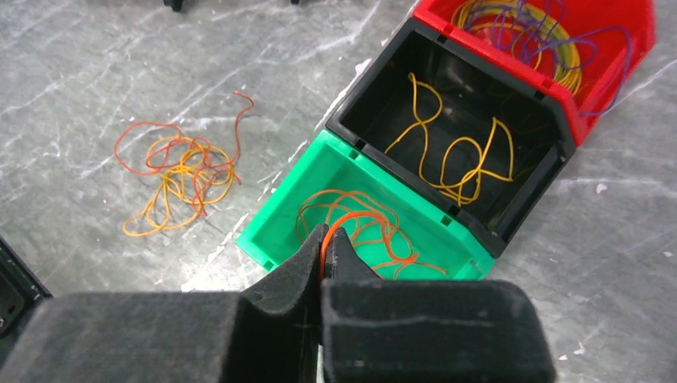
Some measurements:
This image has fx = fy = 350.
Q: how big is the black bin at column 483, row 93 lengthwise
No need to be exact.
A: 181 mm
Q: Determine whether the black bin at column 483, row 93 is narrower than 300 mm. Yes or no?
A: yes
